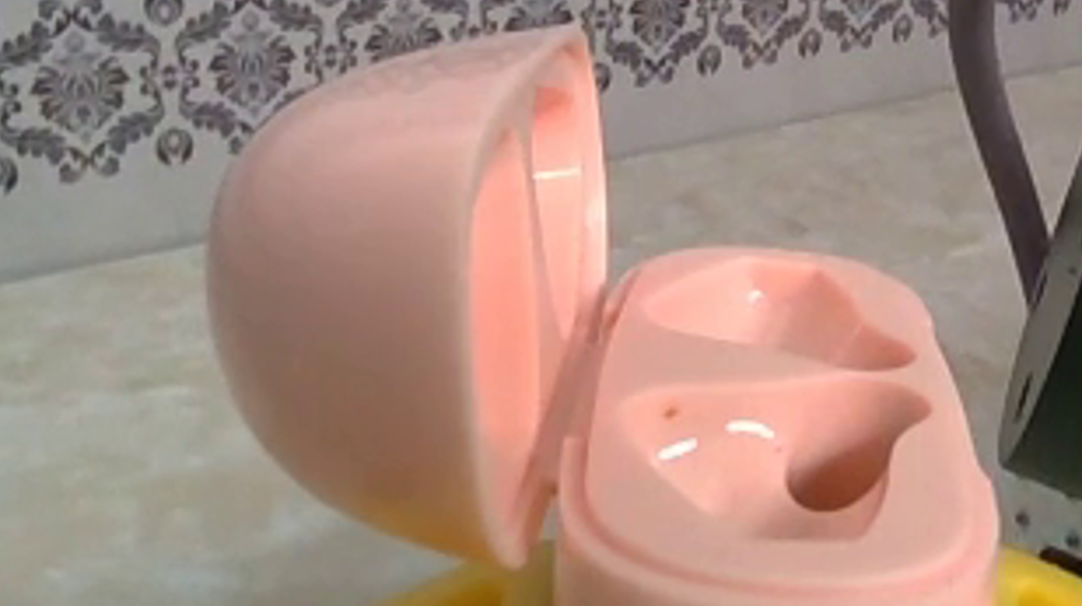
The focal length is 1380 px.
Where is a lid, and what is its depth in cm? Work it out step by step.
Location: (404, 239)
Edges: (399, 61), (419, 540)
Apparent size = √((419 - 399)² + (540 - 61)²) = 479 px
Physical size ≈ 2.8 cm
Depth = focal length · physical size / apparent size = 1380 · 2.8 / 479 = 8.1 cm
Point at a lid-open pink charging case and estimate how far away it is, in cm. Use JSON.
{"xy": [740, 429], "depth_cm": 7.6}
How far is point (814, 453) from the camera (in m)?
0.077
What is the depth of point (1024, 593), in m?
0.085
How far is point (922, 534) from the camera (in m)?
0.065
